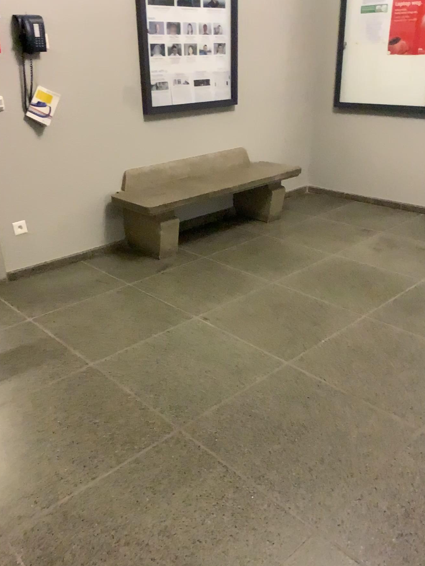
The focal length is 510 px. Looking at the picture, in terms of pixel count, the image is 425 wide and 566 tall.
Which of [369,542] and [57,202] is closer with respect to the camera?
[369,542]

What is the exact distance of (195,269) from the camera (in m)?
3.64

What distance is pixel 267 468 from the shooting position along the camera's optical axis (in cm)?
187

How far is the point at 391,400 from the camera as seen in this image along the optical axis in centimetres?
223

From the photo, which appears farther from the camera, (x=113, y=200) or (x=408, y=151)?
(x=408, y=151)

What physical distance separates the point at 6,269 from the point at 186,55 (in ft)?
6.99

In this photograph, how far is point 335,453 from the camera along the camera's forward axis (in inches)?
76.3

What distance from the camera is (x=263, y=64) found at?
455cm

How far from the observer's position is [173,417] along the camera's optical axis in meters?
2.16

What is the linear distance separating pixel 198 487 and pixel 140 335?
1134mm

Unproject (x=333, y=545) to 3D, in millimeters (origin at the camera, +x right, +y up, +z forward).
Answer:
(369, -802, 1582)

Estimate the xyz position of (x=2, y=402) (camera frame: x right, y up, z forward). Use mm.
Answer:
(-921, -525, 2256)

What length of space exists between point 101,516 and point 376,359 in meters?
1.49

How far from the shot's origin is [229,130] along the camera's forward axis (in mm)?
4536

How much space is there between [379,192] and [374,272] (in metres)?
1.69

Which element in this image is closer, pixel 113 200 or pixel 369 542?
pixel 369 542

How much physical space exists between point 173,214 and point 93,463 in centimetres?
235

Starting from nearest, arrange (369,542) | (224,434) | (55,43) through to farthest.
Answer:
(369,542), (224,434), (55,43)

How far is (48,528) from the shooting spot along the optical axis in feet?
5.42

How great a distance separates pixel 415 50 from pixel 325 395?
3380 millimetres

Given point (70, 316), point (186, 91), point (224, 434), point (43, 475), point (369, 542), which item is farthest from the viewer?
point (186, 91)

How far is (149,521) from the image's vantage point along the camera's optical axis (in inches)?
65.6

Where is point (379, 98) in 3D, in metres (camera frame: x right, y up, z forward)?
(1.51, 1.67, 4.63)
